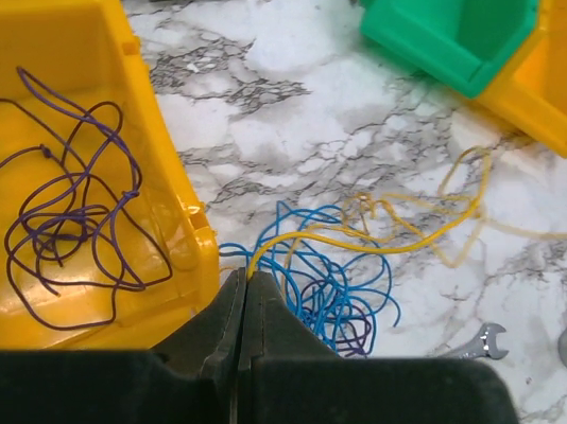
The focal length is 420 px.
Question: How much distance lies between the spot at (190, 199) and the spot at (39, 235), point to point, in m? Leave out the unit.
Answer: 0.101

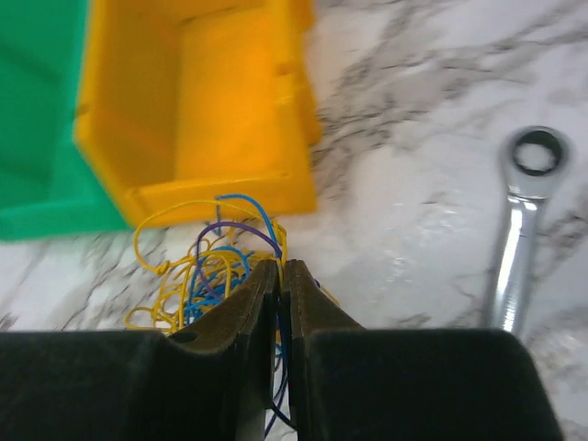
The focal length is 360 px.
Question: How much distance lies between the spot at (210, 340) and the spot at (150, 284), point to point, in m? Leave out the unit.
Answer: 0.203

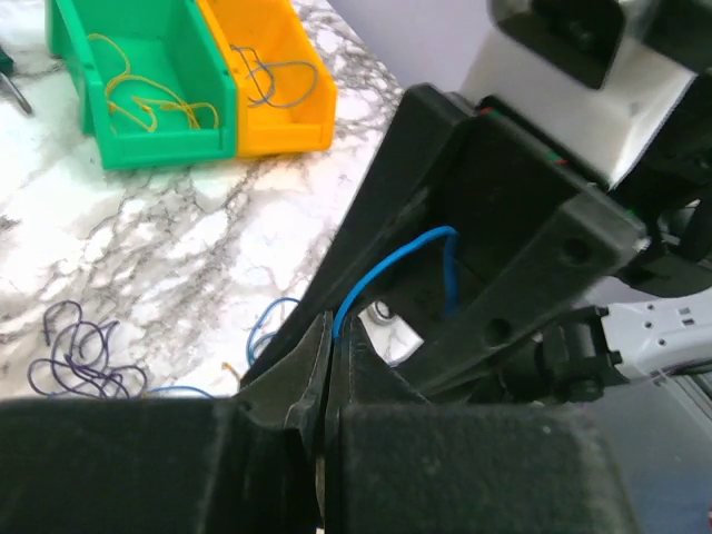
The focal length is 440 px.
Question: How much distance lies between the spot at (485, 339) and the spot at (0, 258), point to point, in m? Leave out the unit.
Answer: 0.352

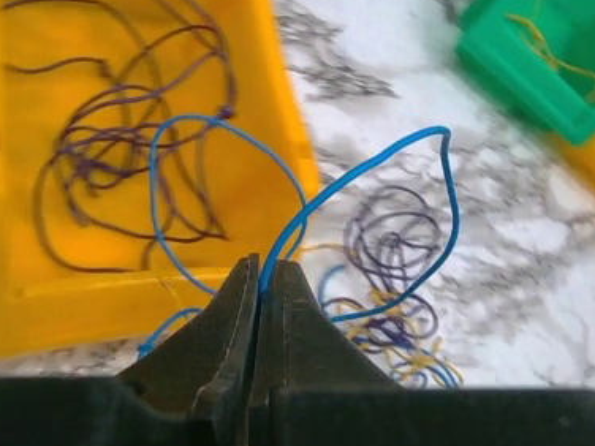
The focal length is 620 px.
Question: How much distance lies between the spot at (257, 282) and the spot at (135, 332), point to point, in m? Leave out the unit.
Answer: 0.122

